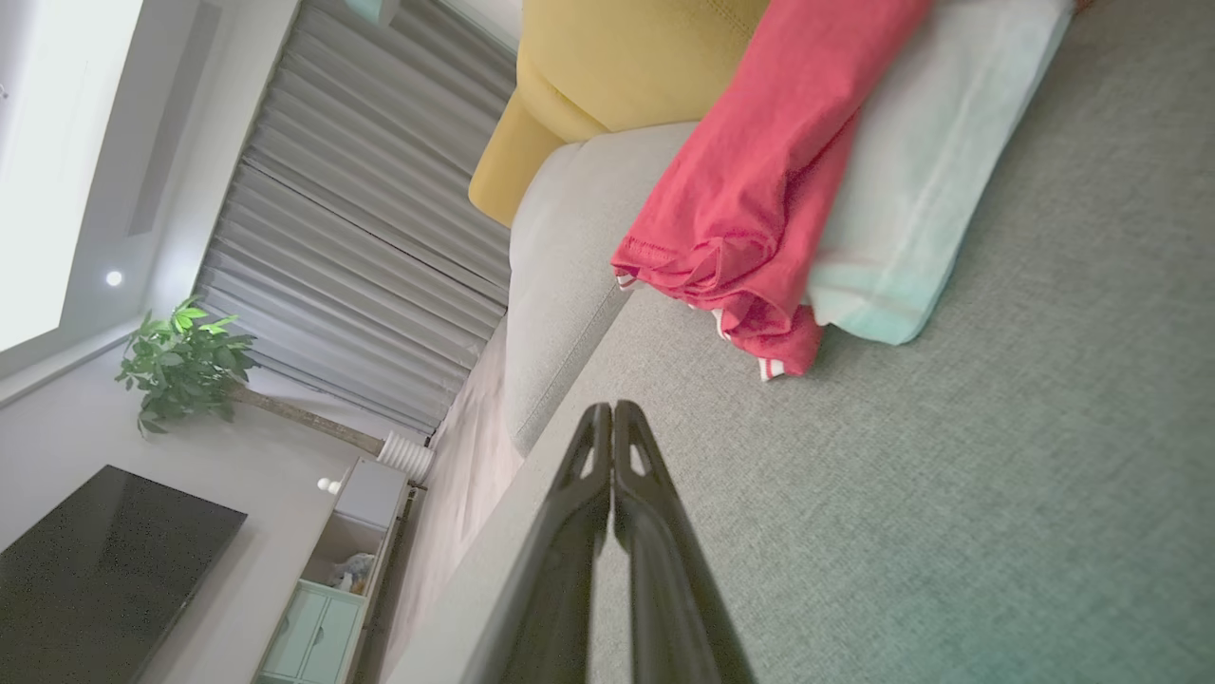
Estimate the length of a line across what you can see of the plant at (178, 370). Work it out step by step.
Physical size ≈ 73.6 cm
Edge pixels: (137, 389), (252, 339)
Size in the image = √((252 − 137)² + (389 − 339)²) = 125 px
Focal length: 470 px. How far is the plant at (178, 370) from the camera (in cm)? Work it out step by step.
Distance from the camera = focal length × physical size ÷ size in the image = 470 × 73.6 ÷ 125 = 276.7 cm
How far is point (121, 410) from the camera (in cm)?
265.4
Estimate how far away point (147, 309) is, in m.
3.31
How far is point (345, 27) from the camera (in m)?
2.86
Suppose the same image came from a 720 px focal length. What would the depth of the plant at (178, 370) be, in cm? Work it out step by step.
Distance from the camera = focal length × physical size ÷ size in the image = 720 × 73.6 ÷ 125 = 423.9 cm
